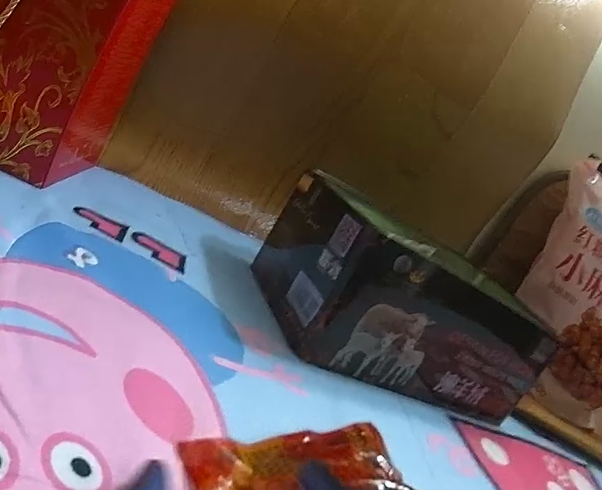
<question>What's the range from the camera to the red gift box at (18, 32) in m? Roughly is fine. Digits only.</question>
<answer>0.28</answer>
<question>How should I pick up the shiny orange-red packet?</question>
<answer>Grip it gently so the thin wrapper doesn't tear or get its contents crushed.</answer>
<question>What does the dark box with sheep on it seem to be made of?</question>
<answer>Printed cardboard</answer>
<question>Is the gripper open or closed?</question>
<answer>It looks open, with two blurry dark tips spaced apart at the bottom edge.</answer>
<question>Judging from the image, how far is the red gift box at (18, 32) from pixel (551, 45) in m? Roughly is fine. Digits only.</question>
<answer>0.44</answer>
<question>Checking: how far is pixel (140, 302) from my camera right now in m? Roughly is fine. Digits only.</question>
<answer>0.24</answer>
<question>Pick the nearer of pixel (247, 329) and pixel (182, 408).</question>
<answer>pixel (182, 408)</answer>
